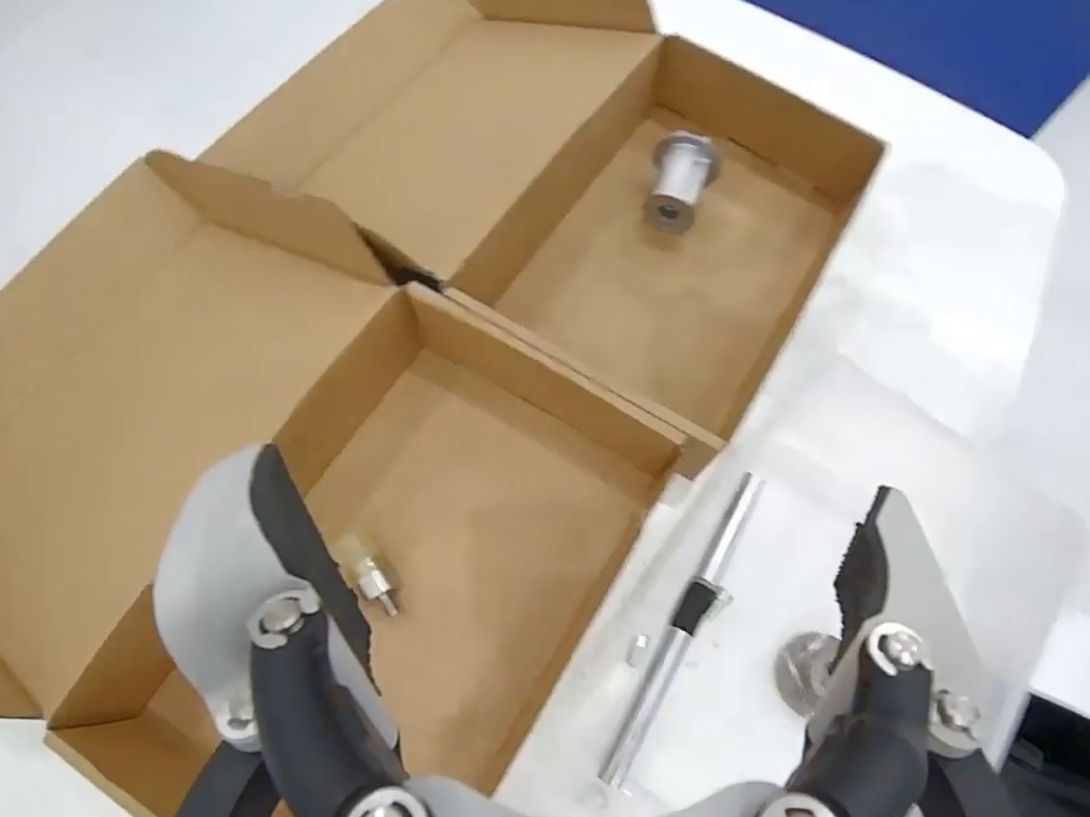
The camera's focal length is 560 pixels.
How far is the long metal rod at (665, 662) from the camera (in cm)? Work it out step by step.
Physical span ~ 22.7 cm
Endpoints: (607, 782), (757, 477)
Span in the image = sqrt((757 - 607)**2 + (782 - 477)**2) = 340 px
Depth = focal length * physical span / span in the image = 560 * 22.7 / 340 = 37.4 cm
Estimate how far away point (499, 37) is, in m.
0.52
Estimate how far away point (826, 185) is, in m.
0.50
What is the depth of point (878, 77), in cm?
57.9
